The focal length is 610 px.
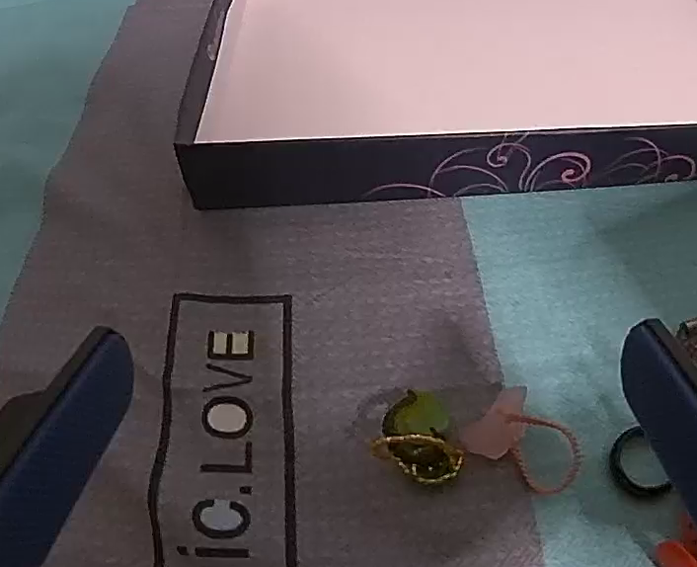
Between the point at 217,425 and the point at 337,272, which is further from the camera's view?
the point at 337,272

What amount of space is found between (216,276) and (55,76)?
175mm

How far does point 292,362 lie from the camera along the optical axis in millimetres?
188

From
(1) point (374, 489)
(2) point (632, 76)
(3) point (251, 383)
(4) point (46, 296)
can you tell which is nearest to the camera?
(1) point (374, 489)

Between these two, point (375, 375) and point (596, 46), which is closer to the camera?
point (375, 375)

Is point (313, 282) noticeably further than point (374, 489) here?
Yes

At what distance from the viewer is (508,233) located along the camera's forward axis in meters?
0.21

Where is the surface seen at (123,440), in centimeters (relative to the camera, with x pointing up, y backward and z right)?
(-4.9, -17.1, -6.7)

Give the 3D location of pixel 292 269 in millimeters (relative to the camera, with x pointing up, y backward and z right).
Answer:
(5, -209, -19)

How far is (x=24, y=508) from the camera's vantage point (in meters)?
0.07

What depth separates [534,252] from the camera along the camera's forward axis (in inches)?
8.15

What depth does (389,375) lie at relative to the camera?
0.600ft

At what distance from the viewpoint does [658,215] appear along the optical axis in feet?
0.70

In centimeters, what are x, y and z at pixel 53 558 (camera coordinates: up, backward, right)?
(-8.3, -14.7, -8.3)

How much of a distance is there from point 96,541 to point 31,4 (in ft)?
1.22

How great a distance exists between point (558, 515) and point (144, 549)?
0.365 ft

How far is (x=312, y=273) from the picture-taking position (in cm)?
20.8

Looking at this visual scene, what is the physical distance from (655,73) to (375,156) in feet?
0.55

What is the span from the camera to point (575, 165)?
0.697 feet

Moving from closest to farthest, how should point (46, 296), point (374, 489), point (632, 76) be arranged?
point (374, 489) < point (46, 296) < point (632, 76)

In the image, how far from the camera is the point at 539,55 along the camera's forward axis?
0.28 metres

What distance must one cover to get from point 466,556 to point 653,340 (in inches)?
3.19

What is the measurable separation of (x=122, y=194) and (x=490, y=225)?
0.475 ft
